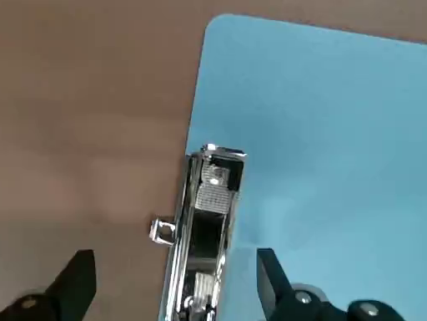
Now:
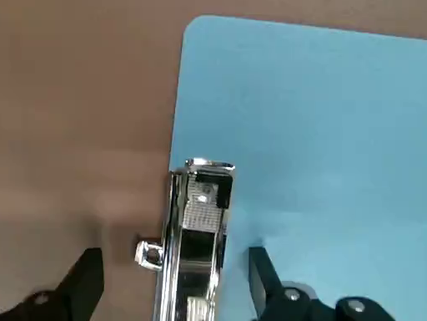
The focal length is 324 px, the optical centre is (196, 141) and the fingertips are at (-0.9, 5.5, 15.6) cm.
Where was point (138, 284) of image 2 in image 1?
[151, 258]
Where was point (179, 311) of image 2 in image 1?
[188, 285]
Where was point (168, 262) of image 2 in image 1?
[180, 239]
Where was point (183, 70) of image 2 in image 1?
[203, 63]
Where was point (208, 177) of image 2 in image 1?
[222, 161]
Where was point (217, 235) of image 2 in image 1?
[226, 216]
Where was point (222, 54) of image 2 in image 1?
[239, 50]
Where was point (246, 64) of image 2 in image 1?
[261, 60]
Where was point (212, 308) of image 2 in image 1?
[218, 283]
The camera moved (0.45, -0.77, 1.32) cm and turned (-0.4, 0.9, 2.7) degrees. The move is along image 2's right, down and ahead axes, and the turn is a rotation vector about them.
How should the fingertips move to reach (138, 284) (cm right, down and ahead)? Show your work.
Same point in image 1: (151, 258)
Lens distortion: small
With the camera's turn undone = (151, 258) rotated by (0.4, -0.9, -2.7) degrees = (151, 258)
Parallax in y = 258 - 284 = -26 px
Pixels from centre = 258 - 141 = 117 px
Depth = (focal length * move down - pixels from centre * move ahead) / parallax = (324 * (-0.77) - 117 * 1.32) / (-26) = (-249.48 - 154.44) / (-26) = -403.92 / (-26) = 15.5 cm
Right of the camera = (x - centre x) * depth / focal length = (138 - 196) * 15.5 / 324 = -2.8 cm
Down from the camera = (y - centre y) * depth / focal length = (284 - 141) * 15.5 / 324 = 6.8 cm
Offset = (right, down, depth) - fingertips = (-2.8, 6.8, 15.5) - (-0.9, 5.5, 15.6) = (-1.9, 1.3, -0.1) cm
Would closing now pinch that exact spot? maybe
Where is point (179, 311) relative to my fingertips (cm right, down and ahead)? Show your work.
Same point in image 1: (188, 285)
Lens distortion: small
With the camera's turn undone = (188, 285) rotated by (0.4, -0.9, -2.7) degrees = (190, 283)
Parallax in y = 283 - 311 = -28 px
Pixels from centre = 283 - 141 = 142 px
Depth = (focal length * move down - pixels from centre * move ahead) / parallax = (324 * (-0.77) - 142 * 1.32) / (-28) = (-249.48 - 187.44) / (-28) = -436.92 / (-28) = 15.6 cm
Right of the camera = (x - centre x) * depth / focal length = (179 - 196) * 15.6 / 324 = -0.8 cm
Down from the camera = (y - centre y) * depth / focal length = (311 - 141) * 15.6 / 324 = 8.2 cm
Offset = (right, down, depth) - fingertips = (-0.8, 8.2, 15.6) - (-0.9, 5.5, 15.6) = (0.1, 2.7, 0.0) cm
Would closing now pinch that exact spot? no
